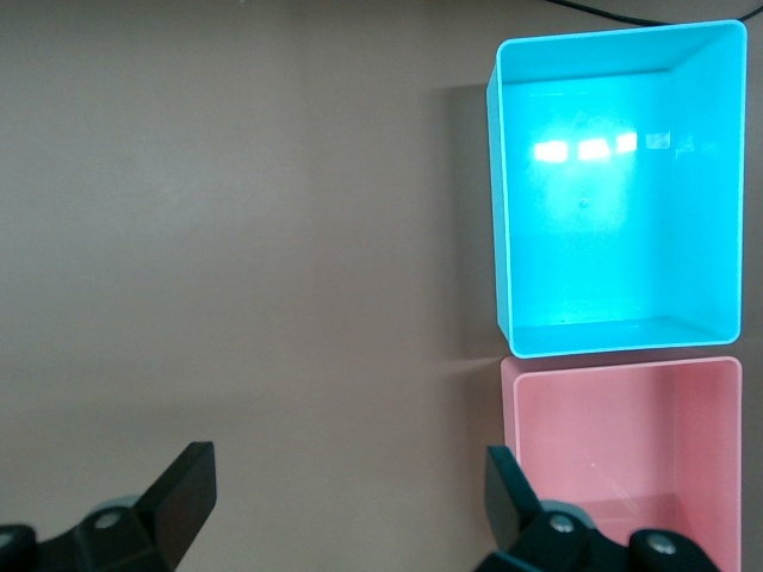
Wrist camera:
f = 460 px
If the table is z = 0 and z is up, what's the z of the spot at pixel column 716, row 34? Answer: roughly 7.7 cm
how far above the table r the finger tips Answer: roughly 41.9 cm
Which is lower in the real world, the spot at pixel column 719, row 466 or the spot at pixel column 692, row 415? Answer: the spot at pixel column 692, row 415
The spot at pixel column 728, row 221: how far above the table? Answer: roughly 8.2 cm
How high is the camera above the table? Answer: roughly 57.5 cm
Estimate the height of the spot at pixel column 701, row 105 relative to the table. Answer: roughly 4.2 cm
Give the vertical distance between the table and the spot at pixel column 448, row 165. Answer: roughly 0.0 cm
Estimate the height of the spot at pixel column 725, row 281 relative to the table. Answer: roughly 7.8 cm
